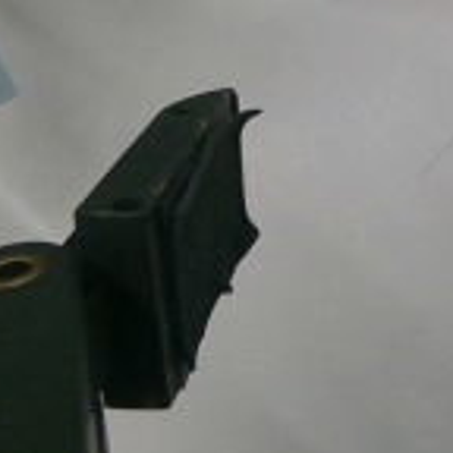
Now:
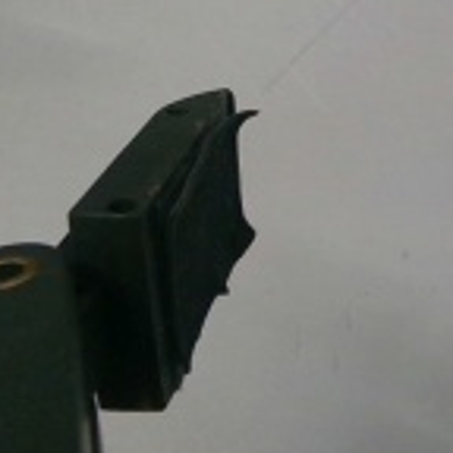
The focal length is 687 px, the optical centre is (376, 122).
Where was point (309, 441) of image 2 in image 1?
out of view
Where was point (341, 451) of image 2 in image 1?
out of view
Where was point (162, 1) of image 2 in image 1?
[300, 36]
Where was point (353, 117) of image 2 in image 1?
out of view
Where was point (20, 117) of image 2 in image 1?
hidden
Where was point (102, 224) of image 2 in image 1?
on the gripper
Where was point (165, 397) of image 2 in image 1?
on the gripper
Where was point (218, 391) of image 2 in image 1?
out of view
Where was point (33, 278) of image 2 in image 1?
on the gripper
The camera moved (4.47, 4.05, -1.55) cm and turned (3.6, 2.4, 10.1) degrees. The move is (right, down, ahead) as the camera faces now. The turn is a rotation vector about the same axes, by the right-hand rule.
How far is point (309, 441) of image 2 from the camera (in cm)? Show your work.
In image 1: out of view, so can't triangulate
Depth ≈ 14.3 cm
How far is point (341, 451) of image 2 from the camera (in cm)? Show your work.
In image 1: out of view, so can't triangulate
Depth ≈ 14.1 cm
